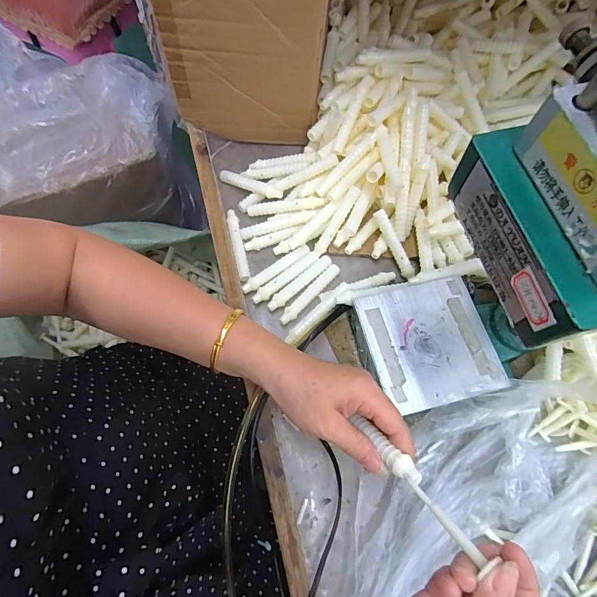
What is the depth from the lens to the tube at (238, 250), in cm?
45.1
